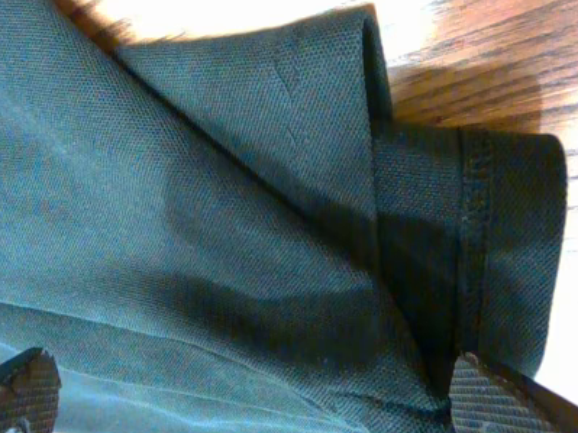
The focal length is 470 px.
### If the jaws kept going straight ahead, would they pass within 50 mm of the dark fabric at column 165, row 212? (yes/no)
Yes

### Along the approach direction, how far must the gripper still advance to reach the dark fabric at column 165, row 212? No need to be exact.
I'd say 5 cm.

